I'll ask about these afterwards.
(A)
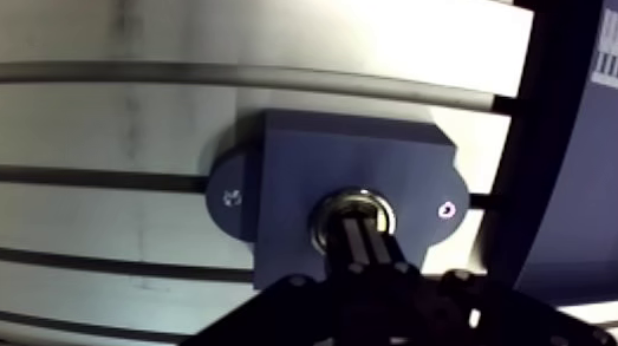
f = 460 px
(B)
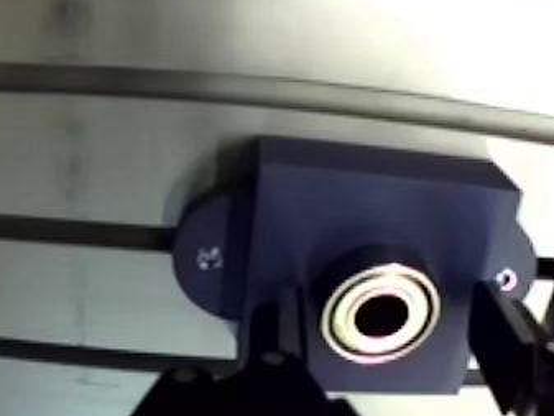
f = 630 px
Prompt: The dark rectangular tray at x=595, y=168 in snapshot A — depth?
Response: 204 mm

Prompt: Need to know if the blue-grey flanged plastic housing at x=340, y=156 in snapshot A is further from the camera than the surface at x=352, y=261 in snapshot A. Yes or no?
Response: Yes

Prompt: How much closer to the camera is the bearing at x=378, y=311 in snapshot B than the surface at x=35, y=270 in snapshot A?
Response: 31 mm

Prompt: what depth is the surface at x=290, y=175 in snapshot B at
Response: 163 mm

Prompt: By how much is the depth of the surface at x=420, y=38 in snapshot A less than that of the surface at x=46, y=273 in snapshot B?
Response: 27 mm

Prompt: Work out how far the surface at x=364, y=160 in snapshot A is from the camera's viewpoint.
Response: 169 mm

